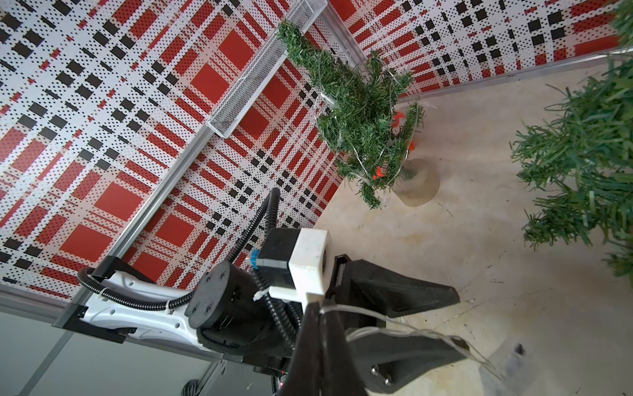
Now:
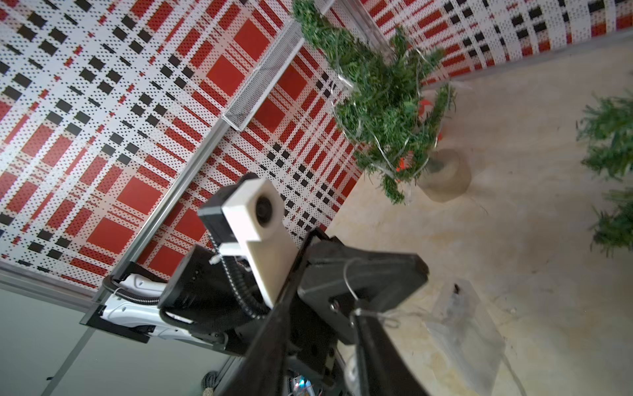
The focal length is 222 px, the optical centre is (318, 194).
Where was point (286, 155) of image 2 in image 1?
[270, 162]
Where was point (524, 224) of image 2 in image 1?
[481, 226]
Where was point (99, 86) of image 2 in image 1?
[77, 90]
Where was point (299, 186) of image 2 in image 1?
[282, 191]
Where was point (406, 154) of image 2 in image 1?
[381, 163]
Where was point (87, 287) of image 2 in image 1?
[59, 298]
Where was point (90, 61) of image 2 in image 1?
[68, 65]
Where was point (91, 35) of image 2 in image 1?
[70, 39]
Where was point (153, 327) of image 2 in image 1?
[136, 328]
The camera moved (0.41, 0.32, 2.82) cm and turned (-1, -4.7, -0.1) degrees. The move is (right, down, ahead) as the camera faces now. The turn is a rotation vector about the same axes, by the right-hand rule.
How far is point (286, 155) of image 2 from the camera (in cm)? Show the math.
In image 1: (270, 162)
Lens distortion: small
Without the rotation = (270, 162) rotated by (1, 4.7, 0.1) degrees = (289, 158)
Parallax in x = 289 - 286 = 3 px, too small to triangulate
Depth ≈ 69.1 cm
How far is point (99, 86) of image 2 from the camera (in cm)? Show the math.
In image 1: (77, 90)
Lens distortion: small, but non-square pixels can throw off triangulation
Depth ≈ 49.0 cm
